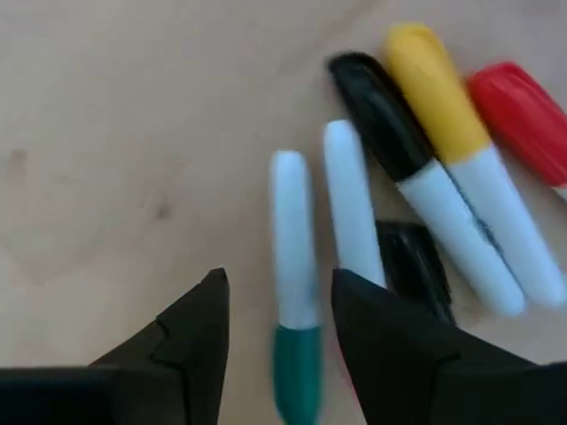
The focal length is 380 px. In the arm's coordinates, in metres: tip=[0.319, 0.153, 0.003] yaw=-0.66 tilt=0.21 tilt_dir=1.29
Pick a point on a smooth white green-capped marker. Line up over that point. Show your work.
Smooth white green-capped marker: at (298, 371)
Where the gripper would land: (277, 280)
Offset right in the image: about 0.006 m
Offset up in the image: about -0.027 m
Image right, in the arm's axes = (cos(yaw), sin(yaw)) = (cos(-0.66), sin(-0.66)) = (0.790, -0.613)
Image up, in the arm's axes = (-sin(yaw), cos(yaw)) = (0.613, 0.790)
Move = offset right * image right + offset up * image up = 0.006 * (0.790, -0.613) + (-0.027) * (0.613, 0.790) = (-0.012, -0.025) m
New position = tip + move = (0.319, 0.153) + (-0.012, -0.025) = (0.307, 0.128) m
Distance to move = sqrt((-0.012)^2 + (-0.025)^2) = 0.028 m
Lined up before the move (within 0.02 m)? 0.028 >= 0.02, so no
